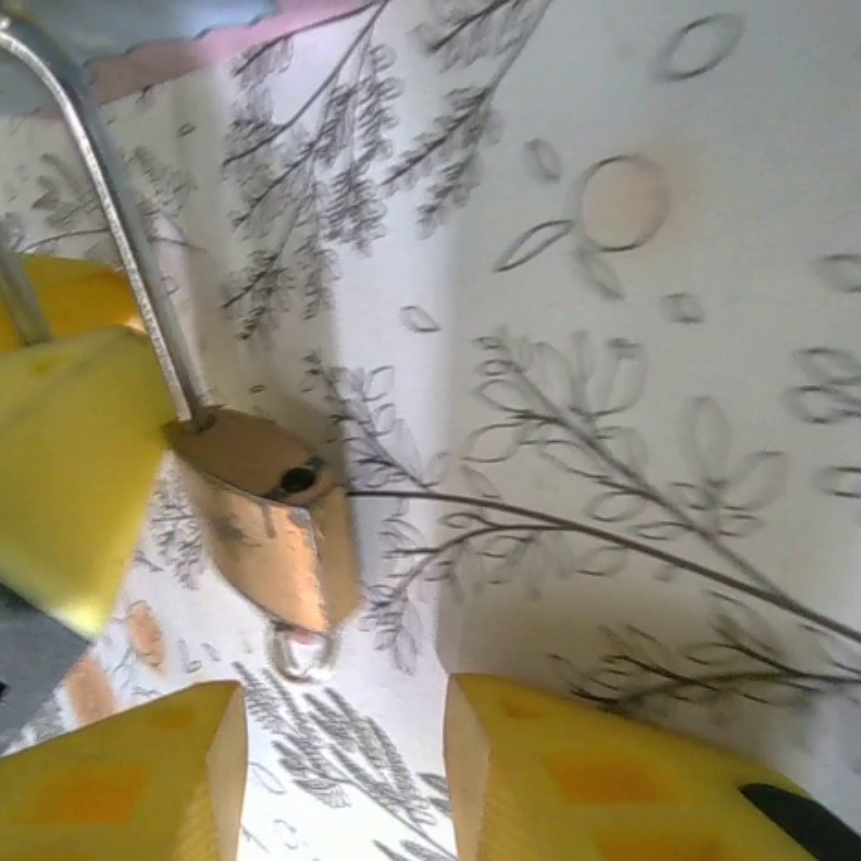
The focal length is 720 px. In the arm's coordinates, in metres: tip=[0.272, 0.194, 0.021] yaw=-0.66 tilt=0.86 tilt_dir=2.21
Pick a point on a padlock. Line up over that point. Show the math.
Padlock: at (268, 496)
Where the gripper would land: (419, 675)
Gap right in the image ≈ -0.008 m
Gap up in the image ≈ 0.029 m
Image right, in the arm's axes = (cos(yaw), sin(yaw)) = (cos(-0.66), sin(-0.66)) = (0.790, -0.613)
Image up, in the arm's axes = (-sin(yaw), cos(yaw)) = (0.613, 0.790)
Move = gap right · image right + gap up · image up = -0.008 · (0.790, -0.613) + 0.029 · (0.613, 0.790) = (0.011, 0.028) m
New position = tip + move = (0.272, 0.194) + (0.011, 0.028) = (0.283, 0.222) m
Distance to move = √(0.011² + 0.028²) = 0.030 m
Lined up before the move (within 0.02 m)? 0.030 ≥ 0.02, so no
